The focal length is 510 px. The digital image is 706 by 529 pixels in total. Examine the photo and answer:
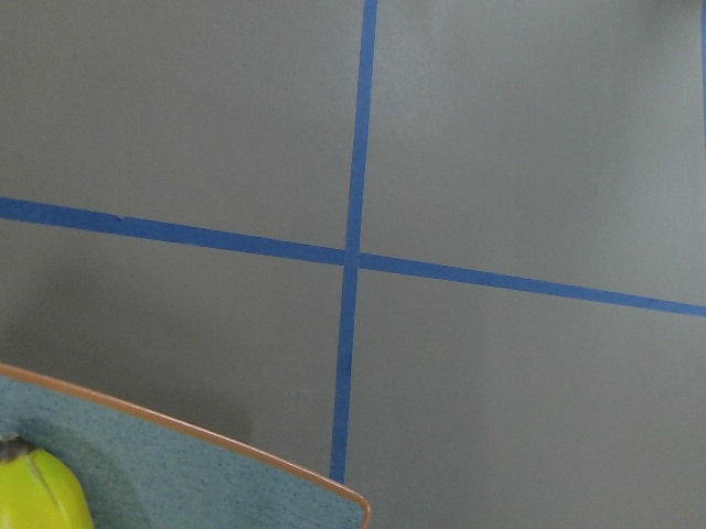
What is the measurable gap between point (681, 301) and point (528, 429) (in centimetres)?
22.0

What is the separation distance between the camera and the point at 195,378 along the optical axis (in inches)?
10.77

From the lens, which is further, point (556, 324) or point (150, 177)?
point (556, 324)

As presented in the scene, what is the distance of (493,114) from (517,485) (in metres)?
0.274

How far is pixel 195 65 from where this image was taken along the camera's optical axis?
28.8cm

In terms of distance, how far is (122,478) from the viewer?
213mm

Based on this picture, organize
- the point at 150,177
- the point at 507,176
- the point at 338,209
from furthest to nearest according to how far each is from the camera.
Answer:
the point at 507,176 → the point at 338,209 → the point at 150,177

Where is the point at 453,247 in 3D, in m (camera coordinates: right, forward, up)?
(0.071, 0.360, 0.014)

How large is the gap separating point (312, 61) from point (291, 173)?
75mm

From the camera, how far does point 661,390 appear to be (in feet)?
1.483

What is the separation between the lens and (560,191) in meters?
0.414

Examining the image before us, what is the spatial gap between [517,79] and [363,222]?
18.6 centimetres

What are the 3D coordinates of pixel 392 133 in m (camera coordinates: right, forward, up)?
(0.026, 0.344, 0.089)

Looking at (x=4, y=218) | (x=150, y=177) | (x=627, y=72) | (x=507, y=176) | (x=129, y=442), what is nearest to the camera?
(x=129, y=442)

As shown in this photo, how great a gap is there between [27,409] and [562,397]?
1.159 ft

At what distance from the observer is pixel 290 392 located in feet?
0.974

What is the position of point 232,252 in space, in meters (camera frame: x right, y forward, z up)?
(-0.068, 0.288, 0.008)

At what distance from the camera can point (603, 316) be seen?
1.396 feet

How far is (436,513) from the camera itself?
0.335 metres

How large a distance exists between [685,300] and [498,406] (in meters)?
0.247

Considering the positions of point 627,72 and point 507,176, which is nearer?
point 507,176

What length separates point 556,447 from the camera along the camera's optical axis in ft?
1.276

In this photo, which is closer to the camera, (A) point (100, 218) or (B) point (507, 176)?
(A) point (100, 218)
